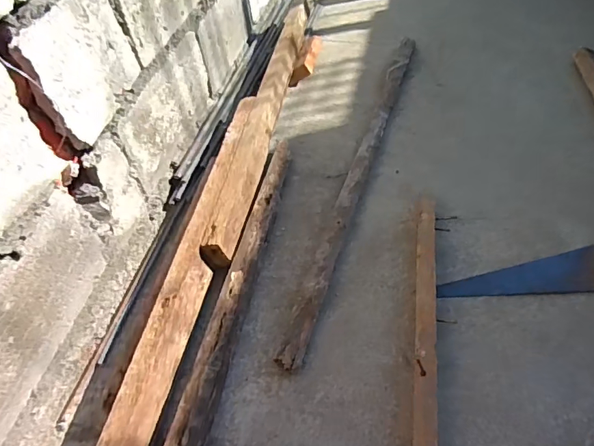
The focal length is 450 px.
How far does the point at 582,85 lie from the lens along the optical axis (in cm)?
121.8

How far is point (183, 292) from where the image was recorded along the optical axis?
2.637ft

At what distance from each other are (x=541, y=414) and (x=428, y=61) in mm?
1106

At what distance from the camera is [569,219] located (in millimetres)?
909

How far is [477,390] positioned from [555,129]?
722 millimetres

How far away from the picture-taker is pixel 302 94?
4.260 feet

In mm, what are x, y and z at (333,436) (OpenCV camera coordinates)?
(60, 325, 697)

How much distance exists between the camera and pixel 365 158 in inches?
41.47

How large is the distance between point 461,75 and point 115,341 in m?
1.18

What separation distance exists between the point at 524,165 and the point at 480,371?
0.55 meters

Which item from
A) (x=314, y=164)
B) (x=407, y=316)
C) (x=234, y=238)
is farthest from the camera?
(x=314, y=164)

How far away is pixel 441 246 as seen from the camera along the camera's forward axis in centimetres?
89.9

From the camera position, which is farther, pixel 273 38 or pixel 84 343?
pixel 273 38

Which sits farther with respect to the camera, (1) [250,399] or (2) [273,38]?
(2) [273,38]

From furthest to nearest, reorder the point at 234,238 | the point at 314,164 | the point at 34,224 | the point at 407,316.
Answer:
the point at 314,164 > the point at 234,238 > the point at 407,316 > the point at 34,224

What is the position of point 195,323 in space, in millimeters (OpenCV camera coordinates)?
(-174, 176, 829)

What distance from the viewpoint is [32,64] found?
67.0 centimetres

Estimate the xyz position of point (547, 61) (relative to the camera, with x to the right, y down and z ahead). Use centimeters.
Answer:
(84.4, -54.1, 140.5)

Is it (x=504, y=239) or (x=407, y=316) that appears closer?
(x=407, y=316)

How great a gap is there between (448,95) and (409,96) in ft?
0.38

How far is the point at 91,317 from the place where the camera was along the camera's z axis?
0.85 m

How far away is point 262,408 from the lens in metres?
0.74

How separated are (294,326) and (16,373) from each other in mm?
408
